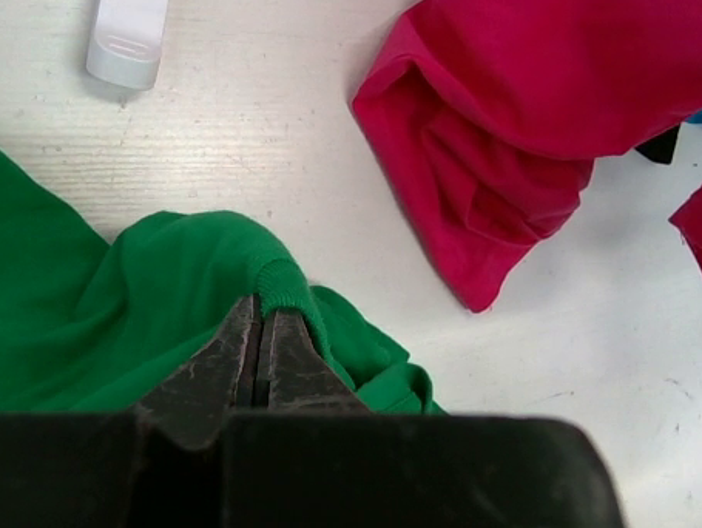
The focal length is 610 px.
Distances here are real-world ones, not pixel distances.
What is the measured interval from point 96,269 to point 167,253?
0.056 meters

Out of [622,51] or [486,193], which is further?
[486,193]

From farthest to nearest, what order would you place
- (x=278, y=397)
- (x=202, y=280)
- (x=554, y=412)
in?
1. (x=554, y=412)
2. (x=202, y=280)
3. (x=278, y=397)

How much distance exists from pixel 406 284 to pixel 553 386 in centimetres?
13.6

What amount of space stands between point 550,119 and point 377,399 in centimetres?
16.8

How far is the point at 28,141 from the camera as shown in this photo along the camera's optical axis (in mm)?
250

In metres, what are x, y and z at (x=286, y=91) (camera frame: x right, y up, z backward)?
(-0.034, 0.089, -0.309)

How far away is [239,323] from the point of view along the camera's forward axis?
122 mm

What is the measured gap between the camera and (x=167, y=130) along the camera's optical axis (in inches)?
11.03

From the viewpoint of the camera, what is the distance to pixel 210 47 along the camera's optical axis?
0.945ft

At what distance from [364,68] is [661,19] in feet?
0.464

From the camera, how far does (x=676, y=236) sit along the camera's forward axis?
1.536ft

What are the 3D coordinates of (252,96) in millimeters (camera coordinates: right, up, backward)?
(-50, 85, -300)

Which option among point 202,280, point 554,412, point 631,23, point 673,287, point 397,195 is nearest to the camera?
point 202,280

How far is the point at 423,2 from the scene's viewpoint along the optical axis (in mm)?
343

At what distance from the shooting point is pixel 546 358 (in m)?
0.409

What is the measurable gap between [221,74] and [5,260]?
133 millimetres

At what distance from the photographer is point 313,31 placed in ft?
1.035

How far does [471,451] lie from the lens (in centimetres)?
3.5

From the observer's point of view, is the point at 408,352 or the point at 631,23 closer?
the point at 631,23

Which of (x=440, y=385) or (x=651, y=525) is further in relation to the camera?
(x=651, y=525)

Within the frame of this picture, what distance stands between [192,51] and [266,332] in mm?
211

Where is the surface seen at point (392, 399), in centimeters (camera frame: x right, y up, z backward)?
(2.1, -7.0, -32.0)
